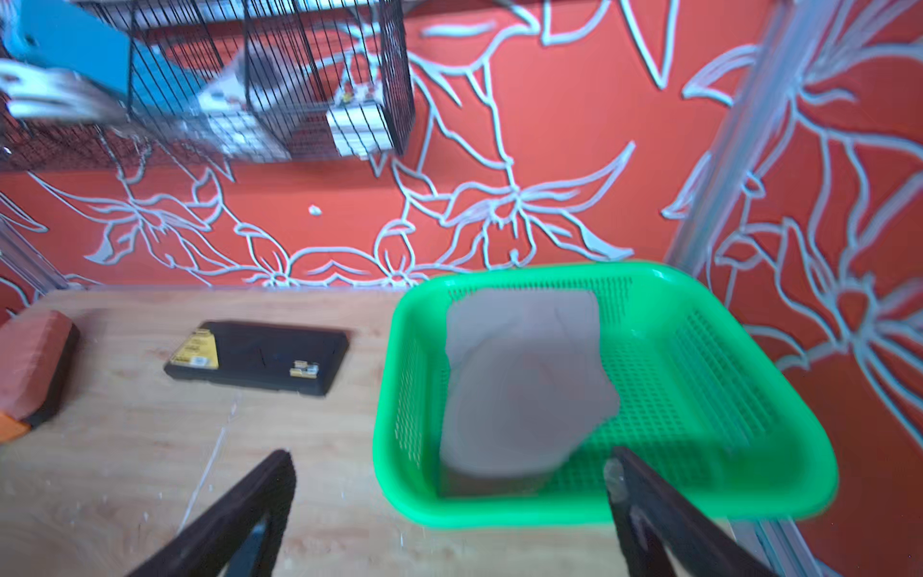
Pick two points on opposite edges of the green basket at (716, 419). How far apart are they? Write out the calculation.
Physical size ≈ 38.8 cm
Edges: (379, 400), (791, 386)
Size in pixels = sqrt((791 - 379)^2 + (400 - 386)^2) = 412 px
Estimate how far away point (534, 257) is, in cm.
56.9
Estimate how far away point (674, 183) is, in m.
0.466
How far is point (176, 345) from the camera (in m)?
0.524
